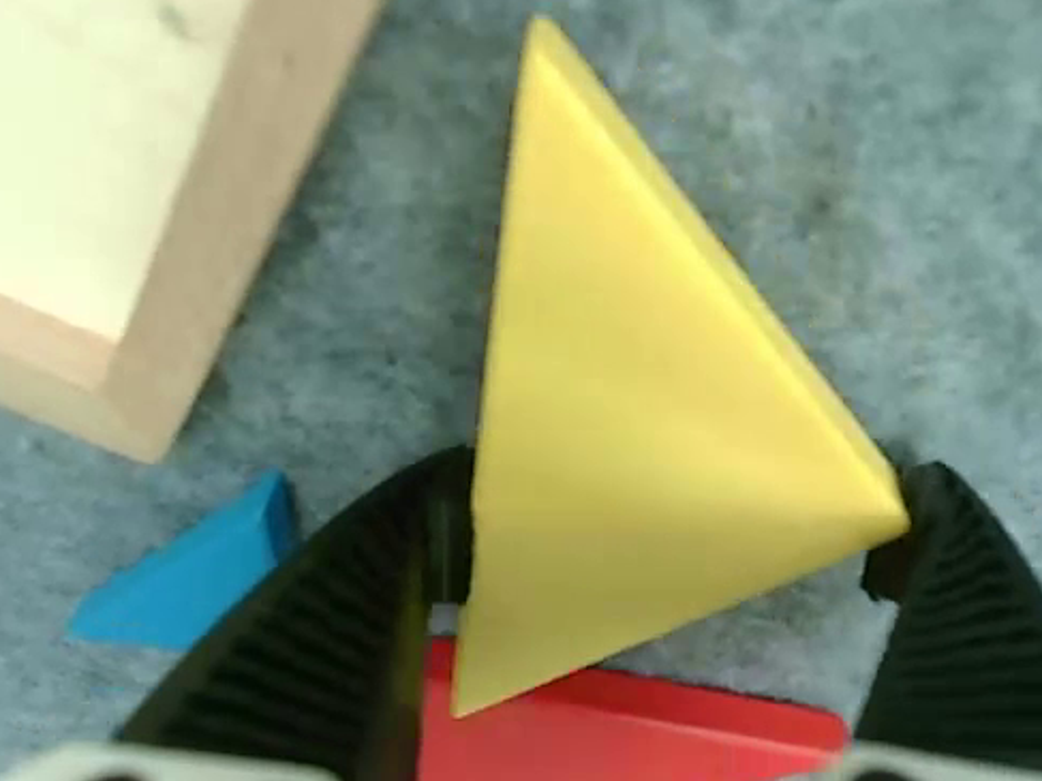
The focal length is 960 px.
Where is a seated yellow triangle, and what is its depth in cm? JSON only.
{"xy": [670, 465], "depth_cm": 10.2}
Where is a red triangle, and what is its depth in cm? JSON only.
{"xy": [600, 737], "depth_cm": 14.9}
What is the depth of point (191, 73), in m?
0.09
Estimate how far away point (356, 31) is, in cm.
8.2
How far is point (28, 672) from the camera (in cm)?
16.6
